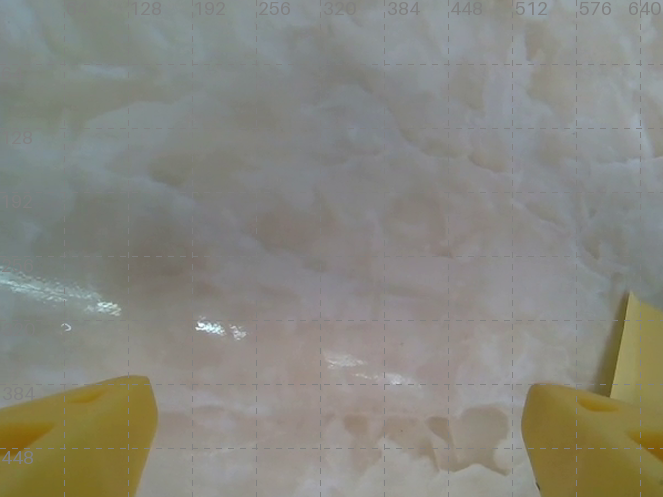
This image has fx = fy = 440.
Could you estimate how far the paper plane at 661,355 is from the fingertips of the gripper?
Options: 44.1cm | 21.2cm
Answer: 21.2cm
